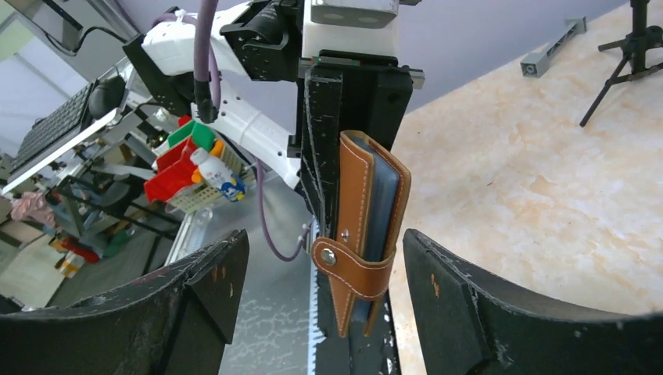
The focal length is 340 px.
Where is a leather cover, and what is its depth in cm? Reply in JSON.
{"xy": [360, 276], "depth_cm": 16.9}
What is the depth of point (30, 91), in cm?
285.6
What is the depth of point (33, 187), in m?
2.674
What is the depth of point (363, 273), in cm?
16.8
